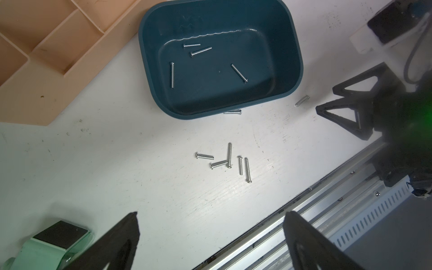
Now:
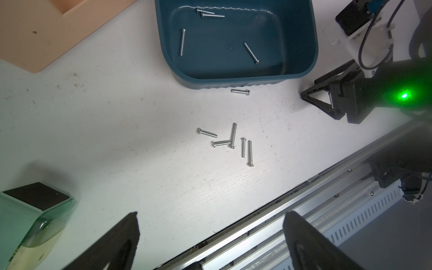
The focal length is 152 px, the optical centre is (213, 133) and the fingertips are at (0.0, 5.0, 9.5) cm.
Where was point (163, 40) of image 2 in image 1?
[151, 81]
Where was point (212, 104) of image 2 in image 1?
[206, 128]
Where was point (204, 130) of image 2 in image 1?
[201, 154]
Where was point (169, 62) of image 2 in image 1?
[157, 102]
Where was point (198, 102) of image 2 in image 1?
[193, 128]
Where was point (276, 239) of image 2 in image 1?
[281, 248]
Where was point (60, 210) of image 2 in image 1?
[81, 244]
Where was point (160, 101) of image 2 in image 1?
[158, 133]
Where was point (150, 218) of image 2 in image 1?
[160, 240]
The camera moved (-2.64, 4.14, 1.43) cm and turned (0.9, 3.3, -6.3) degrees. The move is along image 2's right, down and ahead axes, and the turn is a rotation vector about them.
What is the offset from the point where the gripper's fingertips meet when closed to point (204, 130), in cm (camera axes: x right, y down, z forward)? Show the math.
Match in image 1: (201, 154)
Lens distortion: small, but non-square pixels can throw off triangulation
Depth by eye ≈ 26.2 cm
Right of the camera = (x − centre x) × depth ÷ focal length = (204 − 213) × 26.2 ÷ 152 = -1.6 cm
Down from the camera = (y − centre y) × depth ÷ focal length = (130 − 133) × 26.2 ÷ 152 = -0.5 cm
From the fingertips = (right, down, depth) − fingertips = (-1.6, -0.5, 26.2) − (0.0, 5.0, 9.5) = (-1.6, -5.5, 16.7) cm
Is that point where the fingertips would close? no
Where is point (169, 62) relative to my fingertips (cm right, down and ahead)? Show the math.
Match in image 1: (157, 102)
Lens distortion: small
With the camera's turn undone = (157, 102) rotated by (-0.9, -3.3, 6.3) degrees = (151, 97)
Parallax in y = 97 − 62 = 35 px
Pixels from centre = 97 − 133 = -36 px
Depth = (focal length × move down − pixels from centre × move ahead) ÷ parallax = (152 × 4.14 − (-36) × 1.43) ÷ 35 = (629.28 − (-51.48)) ÷ 35 = 680.76 ÷ 35 = 19.5 cm
Right of the camera ≈ -5.7 cm
Down from the camera ≈ -8.5 cm
From the fingertips = (right, down, depth) − fingertips = (-5.7, -8.5, 19.5) − (0.0, 5.0, 9.5) = (-5.7, -13.5, 10.0) cm
Is that point where the fingertips would close? no
